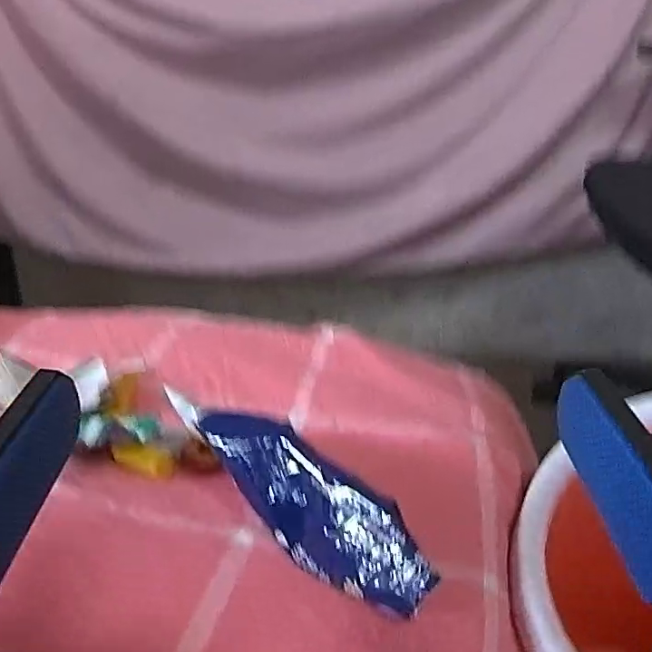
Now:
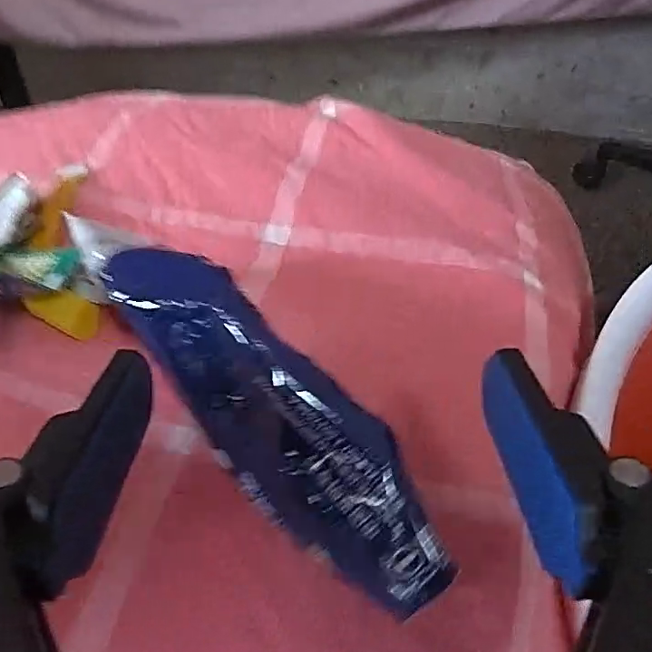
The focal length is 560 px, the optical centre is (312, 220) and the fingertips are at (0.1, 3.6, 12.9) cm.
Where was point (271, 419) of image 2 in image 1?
[318, 502]
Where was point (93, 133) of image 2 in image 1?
[145, 337]
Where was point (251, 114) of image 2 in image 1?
[270, 333]
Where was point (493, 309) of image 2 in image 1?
[454, 466]
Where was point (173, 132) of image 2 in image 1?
[213, 343]
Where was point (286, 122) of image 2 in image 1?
[297, 340]
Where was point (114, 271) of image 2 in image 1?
[214, 425]
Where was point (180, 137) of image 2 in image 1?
[218, 346]
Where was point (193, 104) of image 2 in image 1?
[223, 323]
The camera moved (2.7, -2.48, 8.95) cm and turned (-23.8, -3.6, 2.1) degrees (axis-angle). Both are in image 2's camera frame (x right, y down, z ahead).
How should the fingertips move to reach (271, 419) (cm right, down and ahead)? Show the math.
Match in image 1: (318, 502)
Lens distortion: too large to triangulate
Depth by eye ≈ 11.3 cm
Right of the camera ≈ -0.9 cm
Down from the camera ≈ 4.2 cm
From the fingertips = (right, down, depth) - fingertips = (-0.9, 4.2, 11.3) - (0.1, 3.6, 12.9) = (-1.0, 0.6, -1.6) cm
Between the fingers? yes
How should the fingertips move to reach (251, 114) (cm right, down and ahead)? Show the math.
Match in image 1: (270, 333)
Lens distortion: small
Without the rotation = (270, 333) rotated by (23.8, 3.6, -2.1) degrees = (306, 98)
Shift in x = 306 - 251 = 55 px
Pixels from centre = 306 - 312 = -6 px
Depth = (focal length × move right - pixels from centre × move ahead) / shift = (560 × 2.7 - (-6) × 8.95) / 55 = (1512 - (-53.7)) / 55 = 1565.7 / 55 = 28.5 cm
Right of the camera = (x - centre x) × depth / focal length = (251 - 312) × 28.5 / 560 = -3.1 cm
Down from the camera = (y - centre y) × depth / focal length = (114 - 220) × 28.5 / 560 = -5.4 cm
From the fingertips = (right, down, depth) - fingertips = (-3.1, -5.4, 28.5) - (0.1, 3.6, 12.9) = (-3.2, -9.0, 15.6) cm
Between the fingers? no
